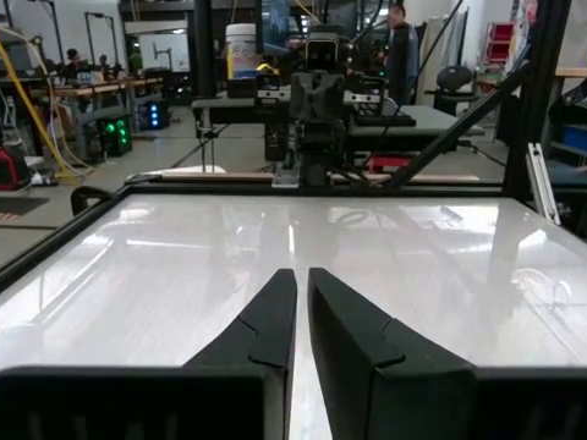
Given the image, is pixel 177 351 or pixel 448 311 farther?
pixel 448 311

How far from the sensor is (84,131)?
4.639 metres

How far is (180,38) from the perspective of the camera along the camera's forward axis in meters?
5.399

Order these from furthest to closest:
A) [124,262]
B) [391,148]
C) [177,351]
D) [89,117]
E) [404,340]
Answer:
[89,117] → [391,148] → [124,262] → [177,351] → [404,340]

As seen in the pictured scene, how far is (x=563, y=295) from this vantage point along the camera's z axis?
1.463 ft

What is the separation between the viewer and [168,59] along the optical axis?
5408 millimetres

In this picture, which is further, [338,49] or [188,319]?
[338,49]

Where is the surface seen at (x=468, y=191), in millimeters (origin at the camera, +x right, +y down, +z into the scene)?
(322, -53, 755)

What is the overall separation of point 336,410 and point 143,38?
6.074 metres

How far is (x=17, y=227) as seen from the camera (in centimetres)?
279.1

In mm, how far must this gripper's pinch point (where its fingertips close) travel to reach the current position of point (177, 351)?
279

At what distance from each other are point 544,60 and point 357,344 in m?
0.764

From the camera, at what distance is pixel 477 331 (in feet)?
1.258

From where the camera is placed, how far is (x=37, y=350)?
342 millimetres

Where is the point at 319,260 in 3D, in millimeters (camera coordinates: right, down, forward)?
(32, 53, 516)

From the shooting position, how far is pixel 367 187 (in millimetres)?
751

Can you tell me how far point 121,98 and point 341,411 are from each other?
5.858m

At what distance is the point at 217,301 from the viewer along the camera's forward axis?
1.389ft

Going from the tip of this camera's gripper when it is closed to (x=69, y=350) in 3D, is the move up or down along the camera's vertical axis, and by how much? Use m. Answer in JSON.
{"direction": "down", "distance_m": 0.099}

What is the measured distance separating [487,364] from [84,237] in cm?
54.0

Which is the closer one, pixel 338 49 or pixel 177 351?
pixel 177 351

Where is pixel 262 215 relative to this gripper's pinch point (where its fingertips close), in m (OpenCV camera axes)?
(-0.056, -0.027, 0.552)

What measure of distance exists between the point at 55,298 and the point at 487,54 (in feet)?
20.005

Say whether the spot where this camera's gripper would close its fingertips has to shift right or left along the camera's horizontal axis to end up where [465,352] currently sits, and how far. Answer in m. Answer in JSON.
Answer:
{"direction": "right", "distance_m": 0.147}

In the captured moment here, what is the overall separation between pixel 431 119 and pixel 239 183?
0.674 m

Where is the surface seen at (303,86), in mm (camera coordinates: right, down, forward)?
(12, -178, 529)

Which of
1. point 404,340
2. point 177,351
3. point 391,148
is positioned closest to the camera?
point 404,340
